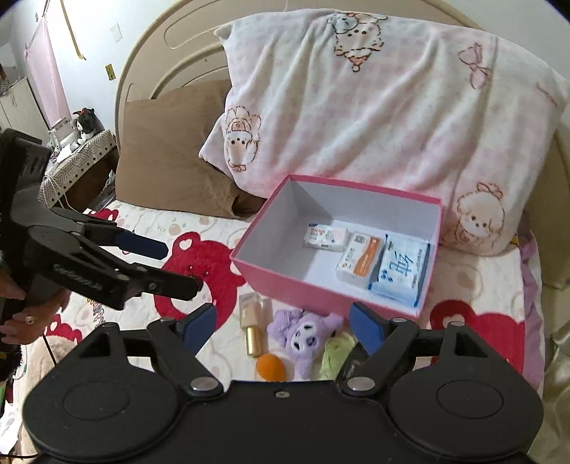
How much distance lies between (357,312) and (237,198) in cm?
50.7

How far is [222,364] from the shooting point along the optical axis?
0.40 m

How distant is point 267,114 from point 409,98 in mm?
252

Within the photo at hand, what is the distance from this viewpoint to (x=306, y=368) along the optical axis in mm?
350

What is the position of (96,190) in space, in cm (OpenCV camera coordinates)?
(-111.4, -33.2, 127.6)

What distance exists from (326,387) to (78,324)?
72.0 cm

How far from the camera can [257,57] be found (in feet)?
1.27

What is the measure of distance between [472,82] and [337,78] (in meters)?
0.22

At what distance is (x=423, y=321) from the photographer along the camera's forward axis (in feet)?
1.17

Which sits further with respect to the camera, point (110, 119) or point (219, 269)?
point (110, 119)

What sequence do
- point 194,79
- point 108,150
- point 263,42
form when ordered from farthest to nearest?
1. point 108,150
2. point 194,79
3. point 263,42

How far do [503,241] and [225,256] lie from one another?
0.55m

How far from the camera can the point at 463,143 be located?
30.9 cm

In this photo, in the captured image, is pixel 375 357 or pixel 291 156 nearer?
pixel 375 357

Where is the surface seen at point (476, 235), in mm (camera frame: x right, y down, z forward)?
(328, -18, 359)

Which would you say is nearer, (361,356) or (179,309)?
(361,356)

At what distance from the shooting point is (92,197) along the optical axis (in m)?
1.27

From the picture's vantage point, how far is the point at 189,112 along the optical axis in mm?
573

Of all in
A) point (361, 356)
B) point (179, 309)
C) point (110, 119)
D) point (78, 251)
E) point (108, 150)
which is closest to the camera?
point (78, 251)

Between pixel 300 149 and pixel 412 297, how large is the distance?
12.61 inches

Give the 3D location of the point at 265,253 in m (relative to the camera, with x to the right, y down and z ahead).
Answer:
(-0.031, 0.013, 0.478)

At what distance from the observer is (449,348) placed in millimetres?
64

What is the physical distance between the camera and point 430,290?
1.259ft
